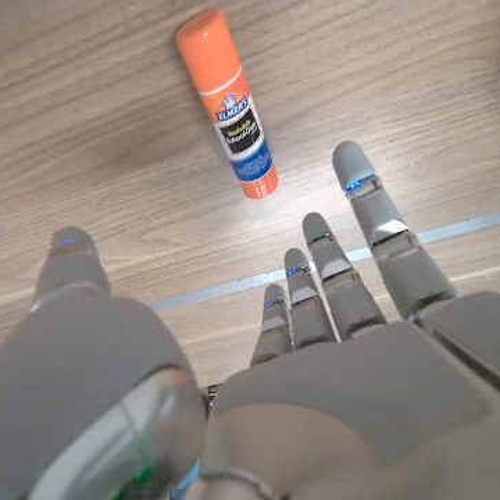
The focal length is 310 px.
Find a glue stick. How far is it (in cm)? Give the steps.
Location: (228, 100)
Edges: (207, 113), (252, 98)
Size in the image = sqrt((252 - 207)**2 + (113 - 98)**2) = 47 px
True size ~ 2.6 cm
Depth = focal length * true size / size in the image = 310 * 2.6 / 47 = 17.1 cm
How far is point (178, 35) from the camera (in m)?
0.154
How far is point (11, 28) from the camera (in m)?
0.156
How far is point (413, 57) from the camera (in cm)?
18.8
